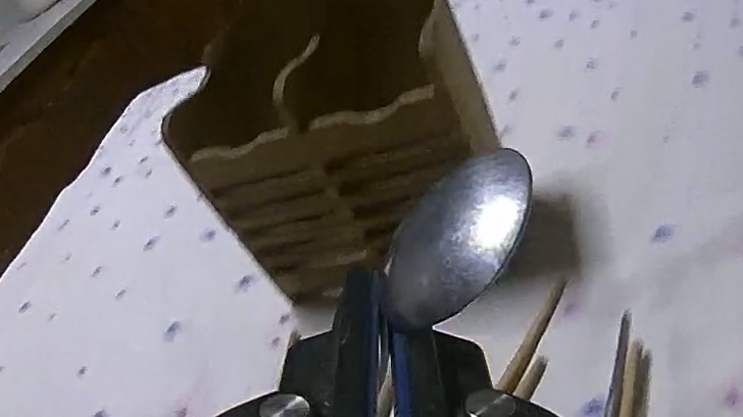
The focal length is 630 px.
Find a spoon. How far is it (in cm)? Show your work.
Pixel: (454, 243)
Opposite edges: (385, 312), (529, 168)
Size in the image = √((529 - 385)² + (312 - 168)²) = 204 px
Physical size ≈ 3.6 cm
Depth = focal length × physical size / size in the image = 630 × 3.6 / 204 = 11.1 cm
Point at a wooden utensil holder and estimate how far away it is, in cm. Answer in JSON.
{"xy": [387, 127], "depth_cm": 27.6}
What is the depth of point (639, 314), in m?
0.260
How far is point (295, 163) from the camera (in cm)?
29.6
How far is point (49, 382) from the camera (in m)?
0.383
